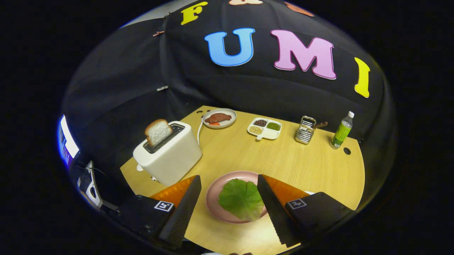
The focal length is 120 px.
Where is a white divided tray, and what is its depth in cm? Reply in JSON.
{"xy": [266, 133], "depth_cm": 52.7}
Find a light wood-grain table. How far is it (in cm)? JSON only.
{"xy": [294, 166], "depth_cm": 37.2}
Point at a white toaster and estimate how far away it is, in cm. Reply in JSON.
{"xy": [170, 152], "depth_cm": 30.2}
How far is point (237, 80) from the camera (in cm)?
64.4
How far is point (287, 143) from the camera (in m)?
0.47
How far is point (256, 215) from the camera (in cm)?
22.7
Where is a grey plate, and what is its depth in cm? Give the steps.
Pixel: (230, 113)
Opposite edges: (201, 118), (236, 118)
Size in the image = 236 - 201 = 35 px
Actual size ≈ 21.0 cm
Depth = focal length × actual size / size in the image = 120 × 21.0 / 35 = 72.0 cm
